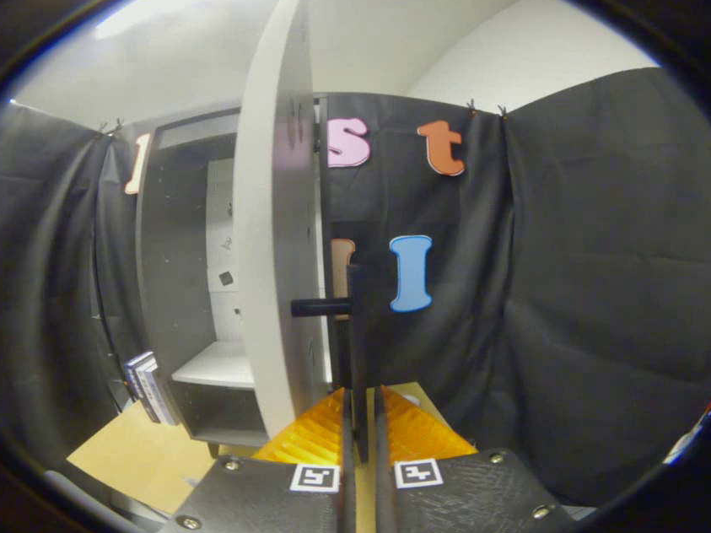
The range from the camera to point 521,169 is 70.1 cm.
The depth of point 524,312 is 71.9 cm.
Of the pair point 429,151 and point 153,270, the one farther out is point 429,151.
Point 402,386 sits 82.0 cm from the camera.
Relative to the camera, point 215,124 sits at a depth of 41.2 cm.
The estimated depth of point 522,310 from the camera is 72.5 cm.
